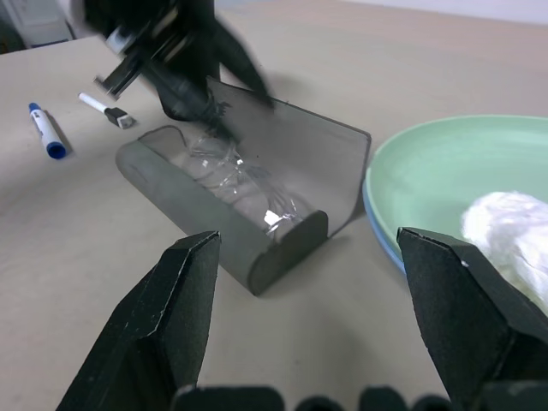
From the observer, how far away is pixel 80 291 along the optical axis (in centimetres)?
17.4

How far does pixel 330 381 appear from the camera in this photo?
12.9 centimetres

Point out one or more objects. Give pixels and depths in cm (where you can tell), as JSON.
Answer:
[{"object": "open grey case", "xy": [282, 243], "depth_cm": 15.5}, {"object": "glasses", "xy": [235, 184]}, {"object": "blue-capped marker", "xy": [44, 134], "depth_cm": 29.1}, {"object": "black-capped marker", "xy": [107, 109], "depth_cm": 33.1}, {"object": "light blue plate", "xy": [377, 231], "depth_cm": 14.8}]

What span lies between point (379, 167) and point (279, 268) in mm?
81

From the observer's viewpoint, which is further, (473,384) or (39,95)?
(39,95)

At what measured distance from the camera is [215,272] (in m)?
0.10

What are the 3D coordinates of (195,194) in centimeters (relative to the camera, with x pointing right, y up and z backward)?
(-4.0, 0.6, -18.2)

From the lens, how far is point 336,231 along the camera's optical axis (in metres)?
0.19

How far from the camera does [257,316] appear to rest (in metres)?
0.15

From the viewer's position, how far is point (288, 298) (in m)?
0.16

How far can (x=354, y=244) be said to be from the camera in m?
0.18

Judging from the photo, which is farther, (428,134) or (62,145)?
(62,145)

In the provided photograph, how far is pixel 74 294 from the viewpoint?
0.17 m

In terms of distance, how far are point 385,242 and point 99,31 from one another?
18.4cm

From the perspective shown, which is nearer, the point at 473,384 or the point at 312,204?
the point at 473,384

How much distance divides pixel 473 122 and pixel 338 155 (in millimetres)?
103

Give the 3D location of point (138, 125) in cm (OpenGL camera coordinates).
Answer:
(-12.4, 7.6, -31.8)

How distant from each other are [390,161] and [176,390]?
172mm
